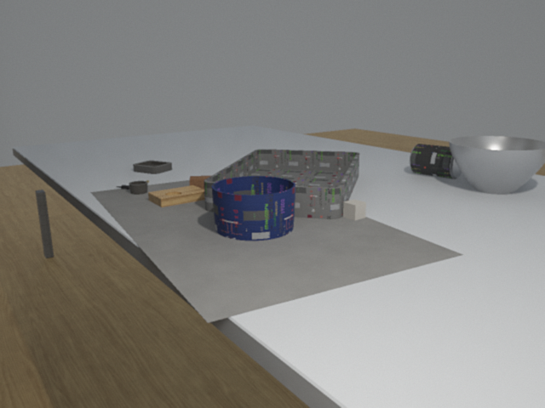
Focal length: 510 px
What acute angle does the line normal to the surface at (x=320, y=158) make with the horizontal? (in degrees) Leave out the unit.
0
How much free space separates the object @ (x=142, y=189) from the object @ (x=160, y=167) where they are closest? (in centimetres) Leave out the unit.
17.1
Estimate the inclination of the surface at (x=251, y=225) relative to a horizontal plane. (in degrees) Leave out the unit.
87
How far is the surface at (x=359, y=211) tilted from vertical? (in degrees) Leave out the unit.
0
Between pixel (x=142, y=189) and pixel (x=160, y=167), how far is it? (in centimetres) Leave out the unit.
21.7
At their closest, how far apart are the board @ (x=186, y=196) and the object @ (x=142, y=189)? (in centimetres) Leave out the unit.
5.8
